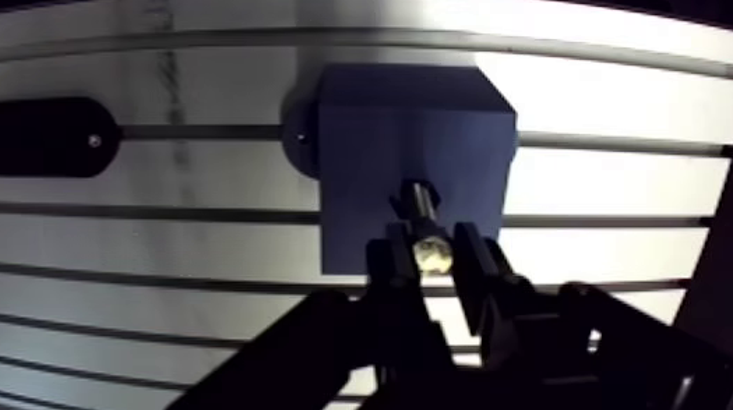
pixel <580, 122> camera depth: 0.268 metres
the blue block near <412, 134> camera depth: 0.197 metres
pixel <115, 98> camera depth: 0.257 metres
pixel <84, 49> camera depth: 0.248 metres
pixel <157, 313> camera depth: 0.328 metres
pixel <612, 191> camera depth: 0.289 metres
